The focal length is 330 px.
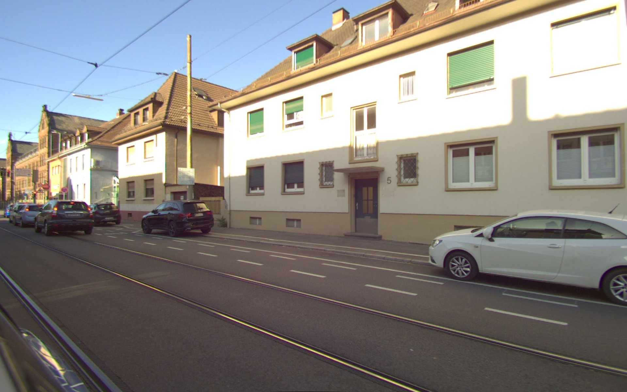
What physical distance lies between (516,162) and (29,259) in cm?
1374

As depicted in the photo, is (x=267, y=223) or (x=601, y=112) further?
(x=267, y=223)

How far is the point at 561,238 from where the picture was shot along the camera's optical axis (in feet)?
18.2

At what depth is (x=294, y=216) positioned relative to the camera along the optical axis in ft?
48.8

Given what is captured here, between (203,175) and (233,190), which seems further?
(203,175)

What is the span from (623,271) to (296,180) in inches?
453

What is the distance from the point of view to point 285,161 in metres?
15.2

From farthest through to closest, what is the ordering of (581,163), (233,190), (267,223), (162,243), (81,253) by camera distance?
(233,190) → (267,223) → (162,243) → (81,253) → (581,163)

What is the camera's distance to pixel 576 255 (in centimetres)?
533

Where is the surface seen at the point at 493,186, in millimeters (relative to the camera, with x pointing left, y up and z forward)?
(-5501, 244, 9702)

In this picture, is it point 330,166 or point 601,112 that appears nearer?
point 601,112

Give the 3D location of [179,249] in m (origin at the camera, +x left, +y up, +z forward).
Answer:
(4.36, -1.79, 11.00)

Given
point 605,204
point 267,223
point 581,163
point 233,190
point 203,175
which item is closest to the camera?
point 605,204

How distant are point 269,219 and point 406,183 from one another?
7166 mm

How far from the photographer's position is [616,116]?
25.6ft

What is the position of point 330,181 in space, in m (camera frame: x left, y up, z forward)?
(-0.92, 0.55, 13.75)

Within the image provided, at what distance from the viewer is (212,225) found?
15.4m

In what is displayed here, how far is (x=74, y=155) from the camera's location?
38.9m

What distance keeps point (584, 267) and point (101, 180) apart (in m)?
41.1

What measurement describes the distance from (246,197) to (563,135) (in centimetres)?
1327

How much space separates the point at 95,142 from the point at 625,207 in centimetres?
4194

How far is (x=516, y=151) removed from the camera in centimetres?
916

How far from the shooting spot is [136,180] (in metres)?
26.7
